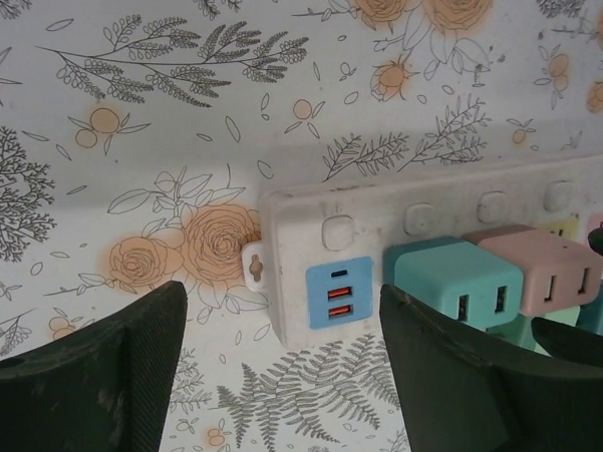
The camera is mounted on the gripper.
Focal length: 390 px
To wedge a folded napkin into the gap between the socket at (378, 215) and the plug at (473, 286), which side of the plug should it go against, from the camera's view: right or left?
left
If the left and right halves of the photo were swapped, would the plug end up in the left half?
yes
Trimming the image from the bottom edge upward, which of the socket or the plug stays visible longer?
the socket
